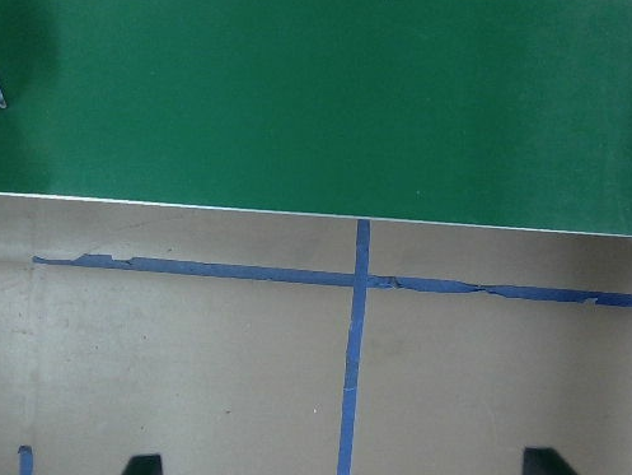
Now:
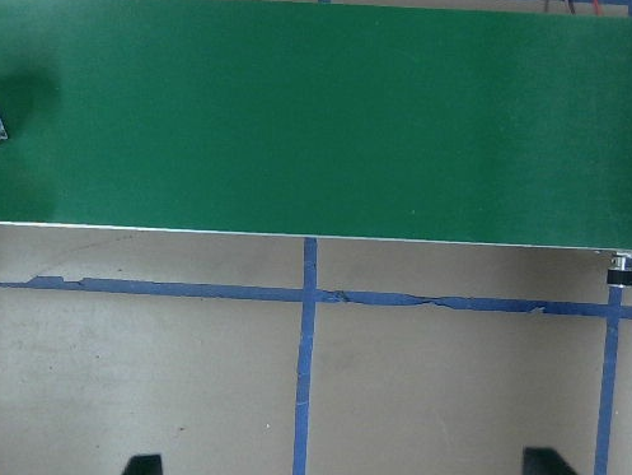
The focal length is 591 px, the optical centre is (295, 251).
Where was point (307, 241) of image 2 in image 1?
[360, 224]
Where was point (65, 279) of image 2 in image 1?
[114, 258]
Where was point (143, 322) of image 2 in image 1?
[191, 303]
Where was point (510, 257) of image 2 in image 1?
[565, 247]
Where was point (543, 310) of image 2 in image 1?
[595, 300]
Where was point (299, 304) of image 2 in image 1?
[350, 289]
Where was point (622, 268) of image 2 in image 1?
out of view
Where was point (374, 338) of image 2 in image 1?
[425, 325]
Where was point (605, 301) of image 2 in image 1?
out of view
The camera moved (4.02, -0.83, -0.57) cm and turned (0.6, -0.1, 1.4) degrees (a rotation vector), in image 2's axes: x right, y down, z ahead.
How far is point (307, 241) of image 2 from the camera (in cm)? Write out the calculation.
In image 1: (360, 224)
Lens distortion: small
Corrected for the turn = (360, 224) rotated by (-0.6, 0.1, -1.4) degrees = (360, 229)
Disparity in x = 360 - 307 = 53 px
Pixels from centre = 360 - 295 = 65 px
Depth = (focal length · move right - pixels from centre · move ahead) / disparity = (591 · 4.02 - 65 · (-0.57)) / 53 = (2375.82 - (-37.05)) / 53 = 2412.87 / 53 = 45.5 cm
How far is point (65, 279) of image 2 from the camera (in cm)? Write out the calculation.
In image 1: (114, 258)
Lens distortion: small
Corrected for the turn = (114, 258) rotated by (-0.6, 0.1, -1.4) degrees = (115, 269)
Disparity in x = 115 - 65 = 50 px
Pixels from centre = 115 - 295 = -180 px
Depth = (focal length · move right - pixels from centre · move ahead) / disparity = (591 · 4.02 - (-180) · (-0.57)) / 50 = (2375.82 - 102.6) / 50 = 2273.22 / 50 = 45.5 cm
